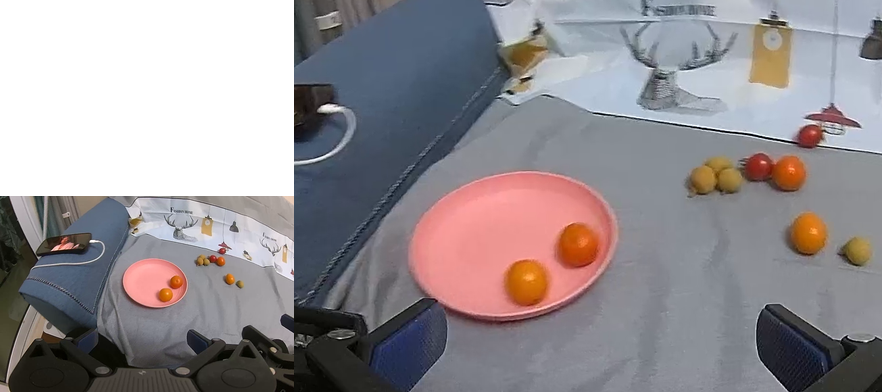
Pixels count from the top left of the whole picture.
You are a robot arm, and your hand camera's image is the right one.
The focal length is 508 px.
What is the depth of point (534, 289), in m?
0.417
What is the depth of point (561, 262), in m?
0.464
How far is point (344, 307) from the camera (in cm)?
41.7
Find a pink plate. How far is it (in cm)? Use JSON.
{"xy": [479, 236], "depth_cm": 49.6}
